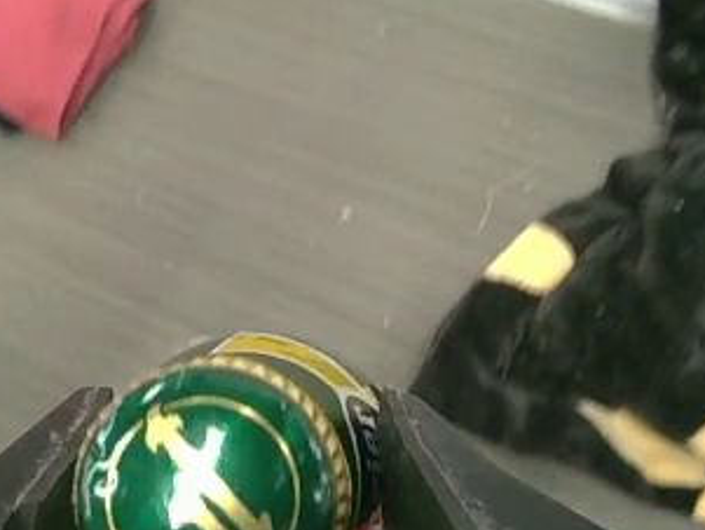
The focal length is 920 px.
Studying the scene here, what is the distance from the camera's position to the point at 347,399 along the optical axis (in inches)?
5.49

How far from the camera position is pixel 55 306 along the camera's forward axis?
1.780 ft

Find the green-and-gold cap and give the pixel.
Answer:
(221,510)

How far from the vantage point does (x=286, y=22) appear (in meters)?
0.637

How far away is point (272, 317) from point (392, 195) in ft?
0.353

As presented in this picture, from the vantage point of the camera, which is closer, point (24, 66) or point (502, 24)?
point (24, 66)

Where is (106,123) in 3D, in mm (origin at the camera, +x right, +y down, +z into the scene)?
(-164, -94, 603)

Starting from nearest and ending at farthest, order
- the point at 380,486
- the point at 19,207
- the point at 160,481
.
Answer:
the point at 160,481 < the point at 380,486 < the point at 19,207

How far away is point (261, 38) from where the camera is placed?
2.072ft

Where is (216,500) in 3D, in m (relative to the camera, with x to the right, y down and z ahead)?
(-0.017, 0.029, 0.112)

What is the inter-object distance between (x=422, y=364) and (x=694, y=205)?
0.523ft

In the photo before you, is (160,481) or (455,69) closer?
(160,481)

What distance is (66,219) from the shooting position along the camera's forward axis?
22.43 inches

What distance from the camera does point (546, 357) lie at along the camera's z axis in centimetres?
50.4

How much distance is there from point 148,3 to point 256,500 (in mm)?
592

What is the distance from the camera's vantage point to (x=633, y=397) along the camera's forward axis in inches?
18.40

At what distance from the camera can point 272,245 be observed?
55.8 centimetres

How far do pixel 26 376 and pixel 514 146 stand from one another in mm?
327
